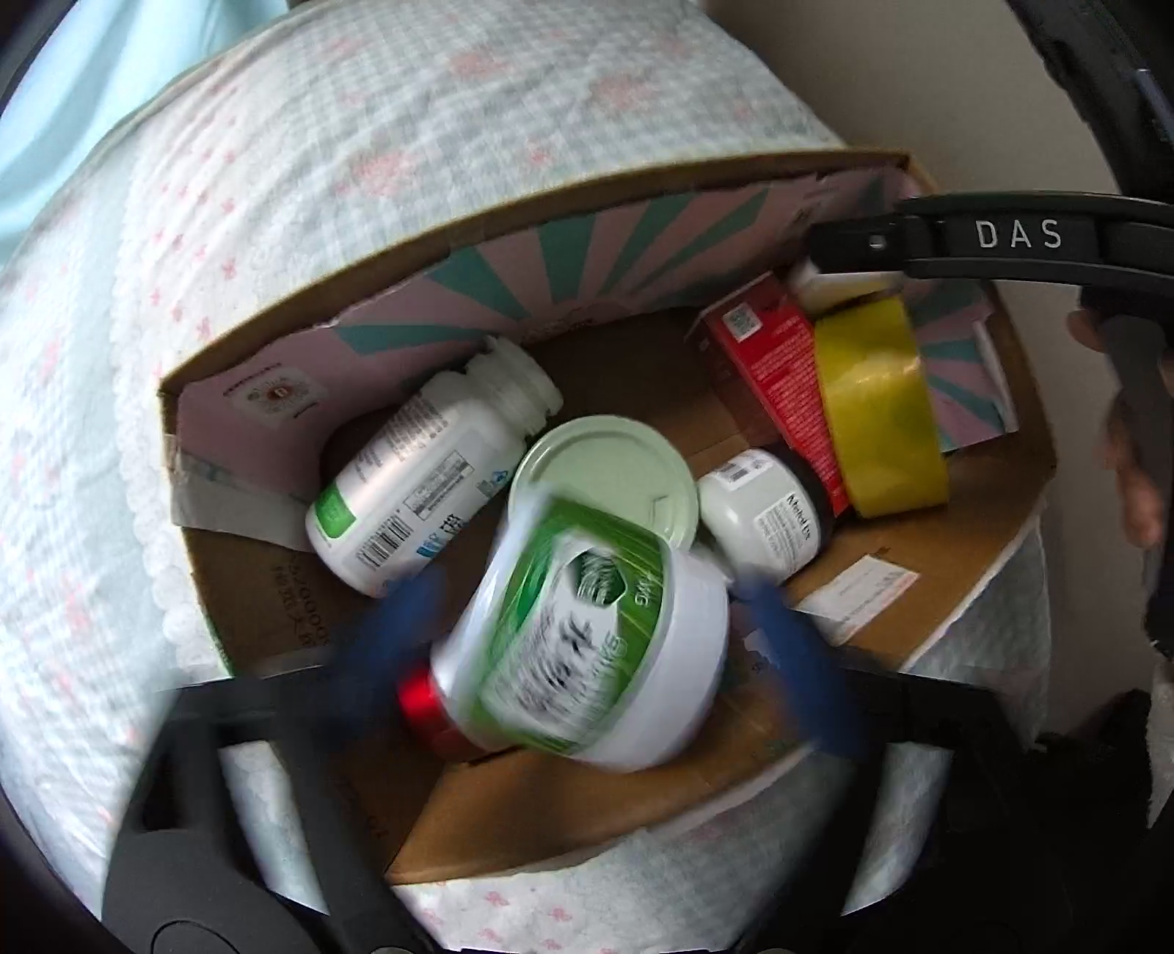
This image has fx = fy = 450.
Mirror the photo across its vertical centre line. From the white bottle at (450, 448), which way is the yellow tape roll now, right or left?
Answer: left
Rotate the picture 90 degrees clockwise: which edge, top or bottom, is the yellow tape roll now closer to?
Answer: bottom
